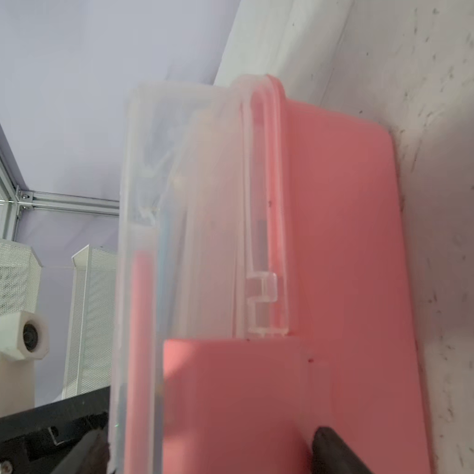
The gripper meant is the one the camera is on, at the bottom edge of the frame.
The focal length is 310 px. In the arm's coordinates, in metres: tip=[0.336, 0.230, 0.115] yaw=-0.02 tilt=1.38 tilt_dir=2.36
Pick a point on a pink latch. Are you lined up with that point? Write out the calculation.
Pink latch: at (228, 382)
Spot straight below the gripper: (461, 433)
Error right in the image ≈ 0.019 m, ignoring height (the point only appears left of the landing spot because of the viewpoint)
Error up in the image ≈ 0.018 m
Image right, in the arm's axes = (cos(yaw), sin(yaw)) = (cos(-0.02), sin(-0.02)) = (1.000, -0.020)
Image up, in the arm's axes = (-sin(yaw), cos(yaw)) = (0.020, 1.000)
Move = error right * image right + error up * image up = 0.019 * (1.000, -0.020) + 0.018 * (0.020, 1.000) = (0.019, 0.018) m
Target = tip + move = (0.336, 0.230) + (0.019, 0.018) = (0.355, 0.248) m
Length of the move = sqrt(0.019^2 + 0.018^2) = 0.026 m
Lined up (within 0.02 m)? 0.026 >= 0.02, so no
